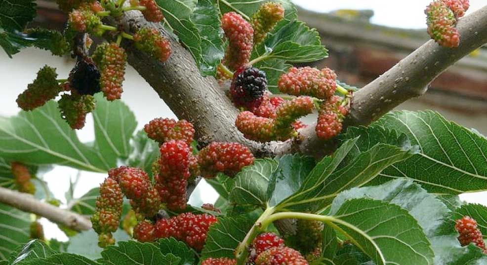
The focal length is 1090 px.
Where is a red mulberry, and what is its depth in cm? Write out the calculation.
Location: (174, 173)
Edge pixels: (172, 209), (175, 140)
Span in the image = sqrt((175 - 172)**2 + (209 - 140)**2) = 69 px
Actual span ~ 2.8 cm
Depth = focal length * actual span / span in the image = 1090 * 2.8 / 69 = 44.2 cm
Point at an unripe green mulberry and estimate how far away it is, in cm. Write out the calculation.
Location: (110, 69)
Edge pixels: (108, 44), (113, 99)
Span in the image = sqrt((113 - 108)**2 + (99 - 44)**2) = 55 px
Actual span ~ 2.3 cm
Depth = focal length * actual span / span in the image = 1090 * 2.3 / 55 = 45.6 cm
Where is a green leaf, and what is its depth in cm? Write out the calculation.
Location: (345, 172)
Edge pixels: (280, 209), (401, 141)
Span in the image = sqrt((401 - 280)**2 + (209 - 141)**2) = 139 px
Actual span ~ 5.3 cm
Depth = focal length * actual span / span in the image = 1090 * 5.3 / 139 = 41.6 cm
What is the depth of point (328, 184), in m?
0.417
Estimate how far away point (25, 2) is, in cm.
46.3
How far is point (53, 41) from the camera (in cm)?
45.7
